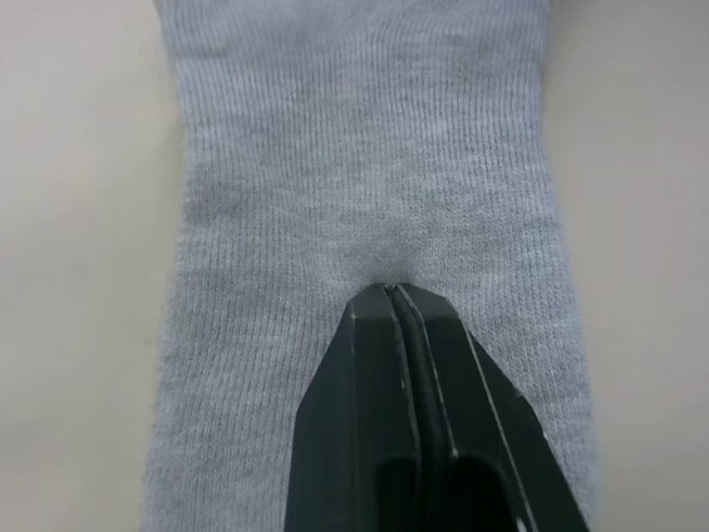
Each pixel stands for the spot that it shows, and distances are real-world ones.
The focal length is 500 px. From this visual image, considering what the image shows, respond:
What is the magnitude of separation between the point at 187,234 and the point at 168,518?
0.162 feet

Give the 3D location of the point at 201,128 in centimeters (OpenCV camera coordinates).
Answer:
(-3.0, -2.7, 9.4)

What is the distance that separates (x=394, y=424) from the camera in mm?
60

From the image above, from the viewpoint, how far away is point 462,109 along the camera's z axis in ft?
0.325

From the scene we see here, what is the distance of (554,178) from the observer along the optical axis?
9.8 centimetres

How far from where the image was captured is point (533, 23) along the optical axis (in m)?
0.100

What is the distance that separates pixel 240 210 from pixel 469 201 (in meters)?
0.044

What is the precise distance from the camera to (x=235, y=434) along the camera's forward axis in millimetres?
85

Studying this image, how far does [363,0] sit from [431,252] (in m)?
0.054

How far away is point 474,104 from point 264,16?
46mm

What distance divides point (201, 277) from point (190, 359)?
0.015 metres

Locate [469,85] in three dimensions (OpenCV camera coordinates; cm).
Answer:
(2.3, -3.6, 9.9)

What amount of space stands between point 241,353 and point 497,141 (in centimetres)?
6.4

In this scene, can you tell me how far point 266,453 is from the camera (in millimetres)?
85

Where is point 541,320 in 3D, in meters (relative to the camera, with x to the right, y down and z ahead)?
(0.034, 0.010, 0.091)

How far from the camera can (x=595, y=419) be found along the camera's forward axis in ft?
0.289

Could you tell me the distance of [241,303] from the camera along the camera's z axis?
9.0 cm

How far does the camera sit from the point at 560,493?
0.056m
